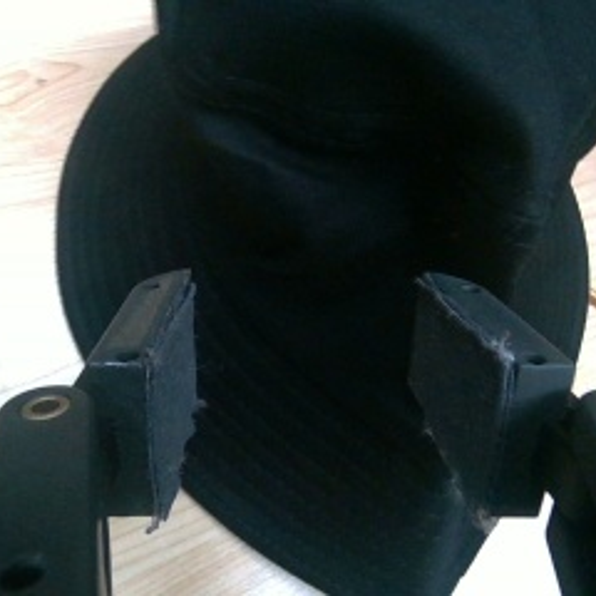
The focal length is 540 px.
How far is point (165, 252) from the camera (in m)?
0.237
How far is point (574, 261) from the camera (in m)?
0.262
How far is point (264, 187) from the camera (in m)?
0.148
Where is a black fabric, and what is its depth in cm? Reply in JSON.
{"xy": [326, 147], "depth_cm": 13.7}
